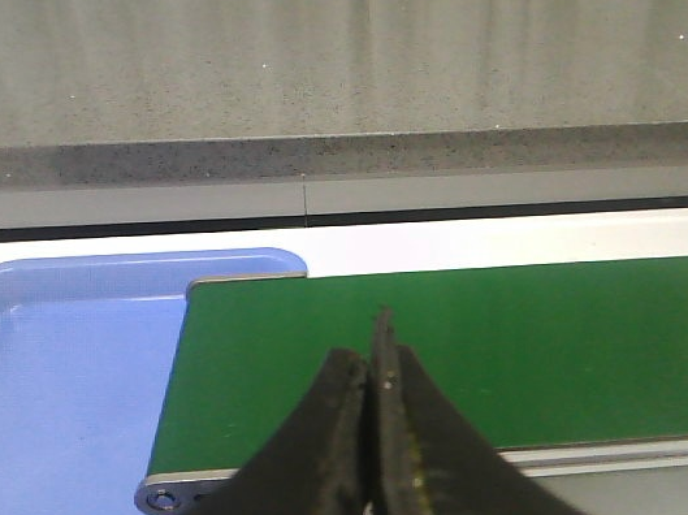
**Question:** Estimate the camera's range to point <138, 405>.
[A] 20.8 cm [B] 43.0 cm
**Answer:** B

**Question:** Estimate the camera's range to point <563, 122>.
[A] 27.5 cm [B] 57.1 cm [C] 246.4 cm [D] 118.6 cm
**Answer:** B

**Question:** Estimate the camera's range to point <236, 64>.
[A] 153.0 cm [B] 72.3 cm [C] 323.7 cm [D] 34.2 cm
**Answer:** B

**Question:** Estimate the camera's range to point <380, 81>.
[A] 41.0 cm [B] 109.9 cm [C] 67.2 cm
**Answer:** C

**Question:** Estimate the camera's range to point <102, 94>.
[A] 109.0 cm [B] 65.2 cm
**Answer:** B

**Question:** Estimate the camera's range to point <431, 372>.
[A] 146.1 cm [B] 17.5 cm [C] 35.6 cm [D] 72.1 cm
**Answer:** C

